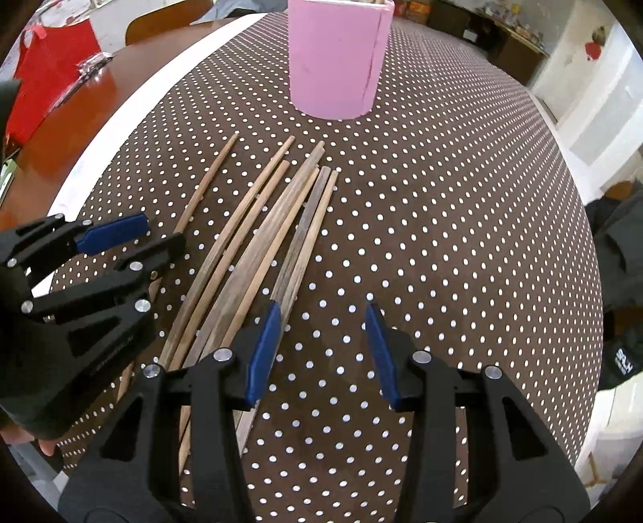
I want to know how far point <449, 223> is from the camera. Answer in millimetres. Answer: about 174 mm
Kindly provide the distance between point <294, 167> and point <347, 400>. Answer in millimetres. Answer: about 167 mm
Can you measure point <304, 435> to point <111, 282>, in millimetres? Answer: about 137 mm
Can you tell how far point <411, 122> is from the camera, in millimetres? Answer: about 213 mm
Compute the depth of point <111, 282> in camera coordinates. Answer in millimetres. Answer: about 91 mm
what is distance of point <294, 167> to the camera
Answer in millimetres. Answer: about 186 mm
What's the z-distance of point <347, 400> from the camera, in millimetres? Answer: about 132 mm
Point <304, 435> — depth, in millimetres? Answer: about 122 mm
